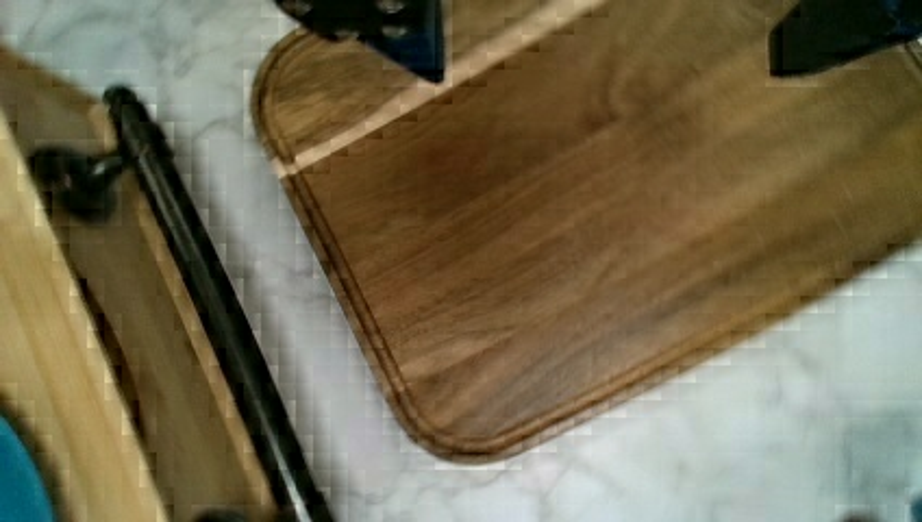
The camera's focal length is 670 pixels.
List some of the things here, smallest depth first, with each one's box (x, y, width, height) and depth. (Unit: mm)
blue plastic object: [0, 415, 54, 107], 282 mm
wooden drawer: [0, 48, 276, 474], 309 mm
black drawer handle: [30, 87, 303, 435], 366 mm
wooden cutting board: [254, 0, 668, 461], 414 mm

